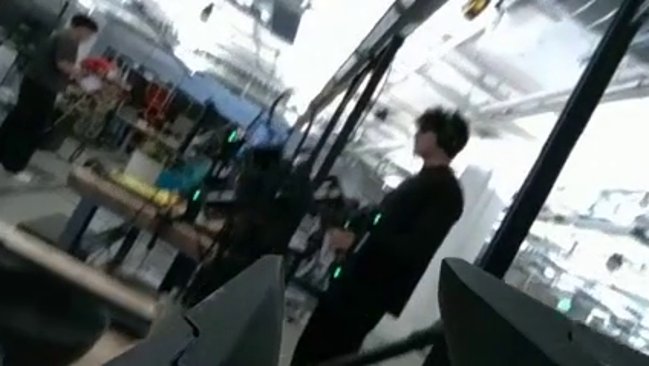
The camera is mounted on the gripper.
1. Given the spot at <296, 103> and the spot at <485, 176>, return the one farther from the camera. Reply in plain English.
Comparing the spot at <485, 176> and the spot at <296, 103>, the more distant object is the spot at <296, 103>.
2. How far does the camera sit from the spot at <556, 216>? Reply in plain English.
From the viewpoint of this photo, the spot at <556, 216> is 16.5ft away.
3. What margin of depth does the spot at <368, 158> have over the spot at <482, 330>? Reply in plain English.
The distance from the camera to the spot at <368, 158> minus the distance to the spot at <482, 330> comes out to 16.3ft.
